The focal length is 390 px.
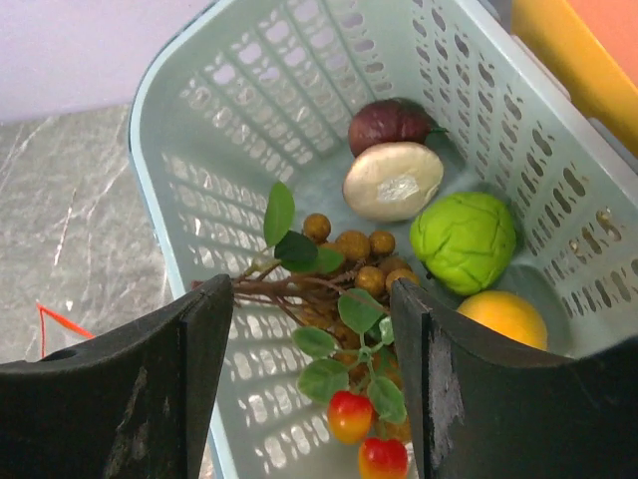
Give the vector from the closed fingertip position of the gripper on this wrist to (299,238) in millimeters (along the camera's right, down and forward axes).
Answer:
(-14, -16, 95)

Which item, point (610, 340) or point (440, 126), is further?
point (440, 126)

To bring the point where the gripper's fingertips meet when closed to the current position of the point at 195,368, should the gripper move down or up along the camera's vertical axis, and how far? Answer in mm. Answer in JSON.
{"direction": "down", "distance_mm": 20}

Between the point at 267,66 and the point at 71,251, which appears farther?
the point at 71,251

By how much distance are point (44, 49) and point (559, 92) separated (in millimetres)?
515

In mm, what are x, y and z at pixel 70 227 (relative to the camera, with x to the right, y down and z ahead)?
(-335, -13, 507)

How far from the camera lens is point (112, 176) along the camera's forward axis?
498mm

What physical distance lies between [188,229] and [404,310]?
0.490 feet

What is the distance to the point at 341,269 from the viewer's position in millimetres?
265

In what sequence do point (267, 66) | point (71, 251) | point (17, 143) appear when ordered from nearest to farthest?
point (267, 66)
point (71, 251)
point (17, 143)

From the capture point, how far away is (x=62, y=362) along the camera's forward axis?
0.068m

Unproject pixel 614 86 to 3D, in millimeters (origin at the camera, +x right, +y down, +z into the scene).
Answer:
(105, -55, 142)

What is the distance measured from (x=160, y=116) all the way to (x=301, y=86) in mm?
103

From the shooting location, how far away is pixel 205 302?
0.385 feet

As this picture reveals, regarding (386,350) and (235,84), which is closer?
(386,350)

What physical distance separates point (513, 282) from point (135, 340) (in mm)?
264

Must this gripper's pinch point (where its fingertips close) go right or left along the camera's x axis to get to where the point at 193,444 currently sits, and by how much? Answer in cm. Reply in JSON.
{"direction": "left", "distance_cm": 3.3}

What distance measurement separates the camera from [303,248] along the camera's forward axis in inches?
9.55

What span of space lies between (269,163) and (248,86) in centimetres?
7.8

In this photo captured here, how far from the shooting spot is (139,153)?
0.749 ft

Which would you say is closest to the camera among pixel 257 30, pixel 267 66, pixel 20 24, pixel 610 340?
pixel 610 340

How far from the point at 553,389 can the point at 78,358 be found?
7.8 cm

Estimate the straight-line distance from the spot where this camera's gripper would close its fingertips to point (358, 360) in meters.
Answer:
0.092

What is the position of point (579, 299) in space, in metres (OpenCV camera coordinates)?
(0.146, 0.036, 0.224)

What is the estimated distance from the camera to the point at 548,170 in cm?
18.0

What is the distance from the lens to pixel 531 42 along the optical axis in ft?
0.598

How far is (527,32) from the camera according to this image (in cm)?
18.3
